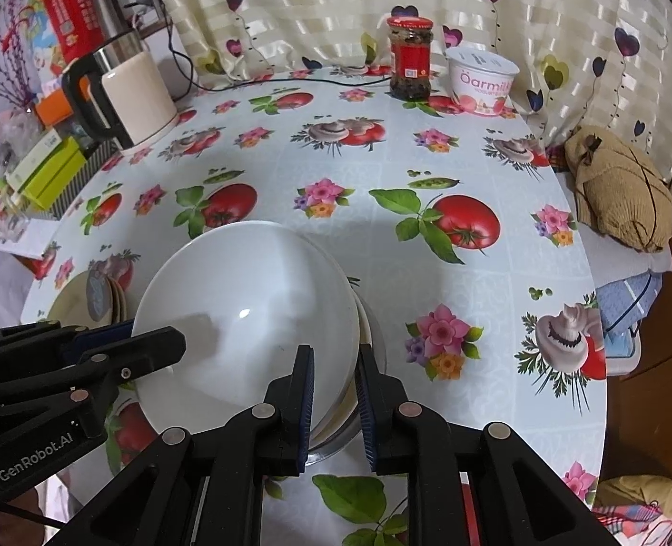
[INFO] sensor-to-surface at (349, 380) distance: 106 mm
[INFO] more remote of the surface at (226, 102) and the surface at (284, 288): the surface at (226, 102)
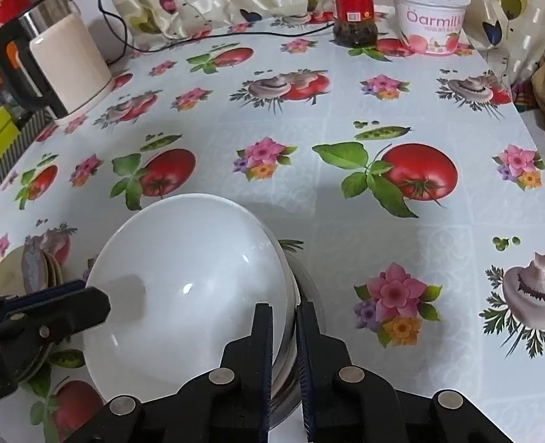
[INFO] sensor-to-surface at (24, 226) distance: 340 mm
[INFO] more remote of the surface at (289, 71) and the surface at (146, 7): the surface at (146, 7)
